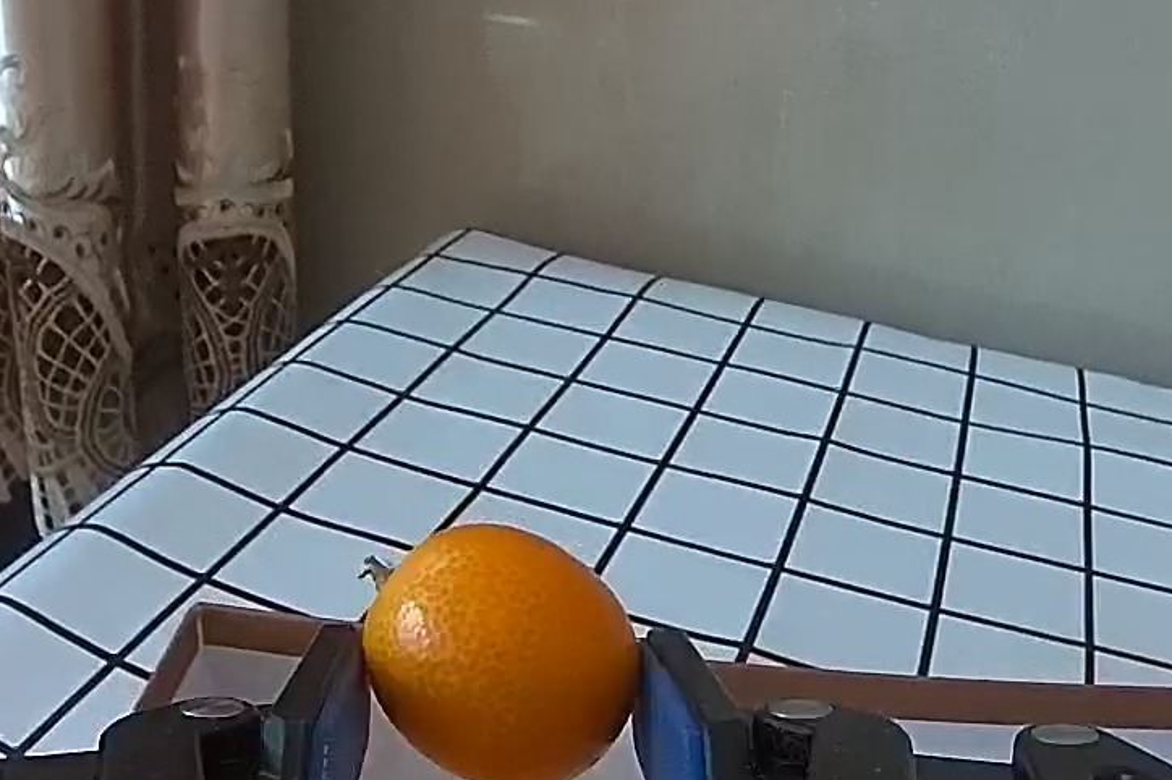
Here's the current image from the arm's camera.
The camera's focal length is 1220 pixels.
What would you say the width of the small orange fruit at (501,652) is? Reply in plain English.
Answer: 2.9 cm or so.
